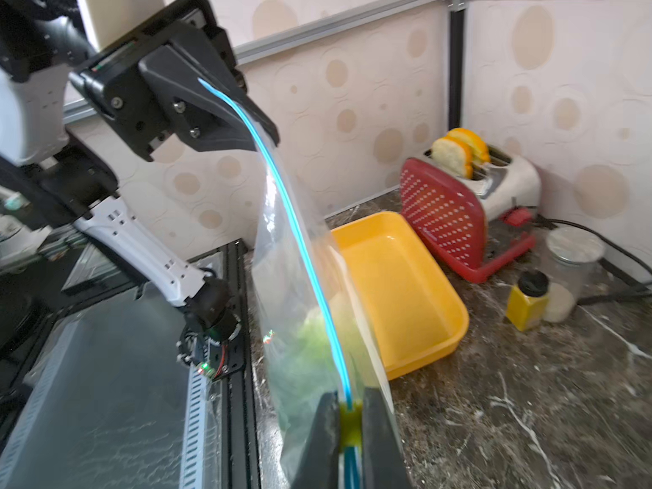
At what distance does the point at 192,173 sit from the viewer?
2.490 feet

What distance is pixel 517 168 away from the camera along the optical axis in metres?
0.486

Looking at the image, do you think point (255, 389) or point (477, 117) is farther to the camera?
point (477, 117)

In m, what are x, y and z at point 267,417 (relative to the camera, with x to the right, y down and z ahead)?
(-0.101, 0.282, 0.508)

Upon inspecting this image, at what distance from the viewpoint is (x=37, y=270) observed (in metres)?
1.194

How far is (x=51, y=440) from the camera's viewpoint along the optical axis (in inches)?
23.69

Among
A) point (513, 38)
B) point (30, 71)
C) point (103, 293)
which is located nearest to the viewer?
point (30, 71)

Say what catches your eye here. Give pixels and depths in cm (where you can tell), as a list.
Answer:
- small yellow slider (350, 425): 8.3 cm
- blue zip track (287, 205)

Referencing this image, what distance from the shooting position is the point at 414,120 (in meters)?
0.834

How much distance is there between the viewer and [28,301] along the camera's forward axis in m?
1.225

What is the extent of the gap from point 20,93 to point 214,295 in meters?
0.365

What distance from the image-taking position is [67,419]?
62.5cm

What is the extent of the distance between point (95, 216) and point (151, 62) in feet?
1.183

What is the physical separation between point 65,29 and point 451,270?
2.074 ft

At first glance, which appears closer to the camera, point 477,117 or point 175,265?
point 175,265

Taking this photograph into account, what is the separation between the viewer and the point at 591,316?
0.456m

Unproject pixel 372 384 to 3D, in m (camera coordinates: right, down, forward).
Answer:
(0.019, 0.052, 0.113)

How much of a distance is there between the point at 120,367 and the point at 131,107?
68.4cm
